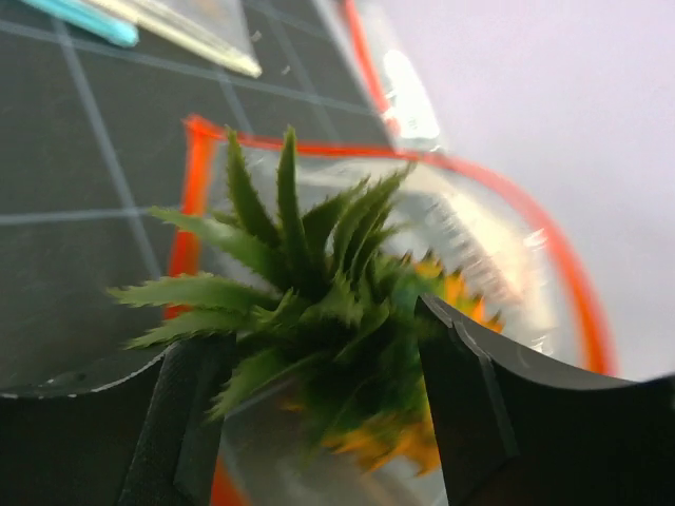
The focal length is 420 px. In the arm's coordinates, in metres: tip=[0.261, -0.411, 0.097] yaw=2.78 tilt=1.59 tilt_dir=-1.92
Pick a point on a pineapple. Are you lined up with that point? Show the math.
Pineapple: at (335, 326)
Where the gripper would land, going straight down: (329, 305)
Offset right in the image ≈ 0.000 m
Offset up in the image ≈ -0.011 m
Image right, in the arm's axes = (cos(yaw), sin(yaw)) = (cos(2.78), sin(2.78)) = (-0.935, 0.354)
Image up, in the arm's axes = (-sin(yaw), cos(yaw)) = (-0.354, -0.935)
Move = offset right × image right + offset up × image up = 0.000 × (-0.935, 0.354) + (-0.011) × (-0.354, -0.935) = (0.004, 0.010) m
Target = tip + move = (0.261, -0.411) + (0.004, 0.010) = (0.265, -0.401) m
Distance to move = √(0.004² + 0.010²) = 0.011 m
Lined up (within 0.02 m)? 0.011 < 0.02, so yes
